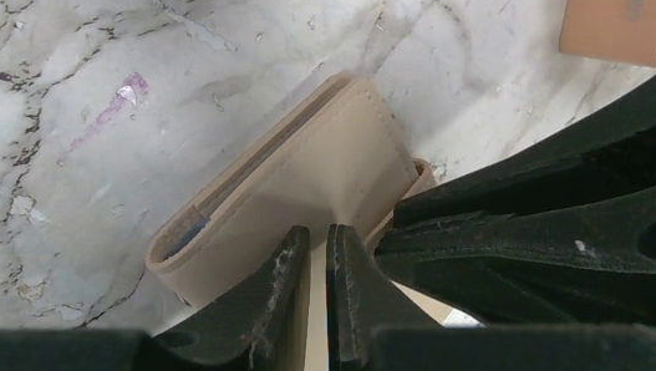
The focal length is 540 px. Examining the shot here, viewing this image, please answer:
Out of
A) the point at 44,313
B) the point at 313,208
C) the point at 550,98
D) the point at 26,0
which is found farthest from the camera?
the point at 550,98

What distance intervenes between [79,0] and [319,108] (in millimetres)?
66

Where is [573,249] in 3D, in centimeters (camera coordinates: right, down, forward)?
(4.6, 1.2, 10.0)

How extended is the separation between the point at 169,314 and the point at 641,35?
0.639ft

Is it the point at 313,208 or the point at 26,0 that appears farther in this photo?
the point at 313,208

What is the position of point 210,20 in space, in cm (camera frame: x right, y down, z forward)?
(-2.8, -4.0, 13.1)

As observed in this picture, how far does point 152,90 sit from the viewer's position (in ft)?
0.42

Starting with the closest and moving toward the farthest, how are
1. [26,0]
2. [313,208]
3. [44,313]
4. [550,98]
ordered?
[26,0], [44,313], [313,208], [550,98]

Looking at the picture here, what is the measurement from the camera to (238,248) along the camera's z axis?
0.466 feet

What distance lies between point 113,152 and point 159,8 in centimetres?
3.5

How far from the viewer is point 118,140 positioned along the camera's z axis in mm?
127

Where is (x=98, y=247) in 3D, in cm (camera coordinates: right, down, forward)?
(-5.5, 1.5, 13.2)

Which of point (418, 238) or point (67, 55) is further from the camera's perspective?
point (418, 238)

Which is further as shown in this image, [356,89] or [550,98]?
[550,98]

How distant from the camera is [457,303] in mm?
144

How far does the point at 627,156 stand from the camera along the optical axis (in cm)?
10.7

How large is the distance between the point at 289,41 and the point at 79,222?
0.07m

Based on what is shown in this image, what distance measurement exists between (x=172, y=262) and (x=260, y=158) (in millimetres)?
35

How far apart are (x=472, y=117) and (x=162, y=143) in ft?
0.40

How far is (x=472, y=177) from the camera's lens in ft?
0.45

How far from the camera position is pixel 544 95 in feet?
0.76

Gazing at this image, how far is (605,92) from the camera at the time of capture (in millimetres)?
267

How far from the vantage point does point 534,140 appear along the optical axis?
24.0 centimetres
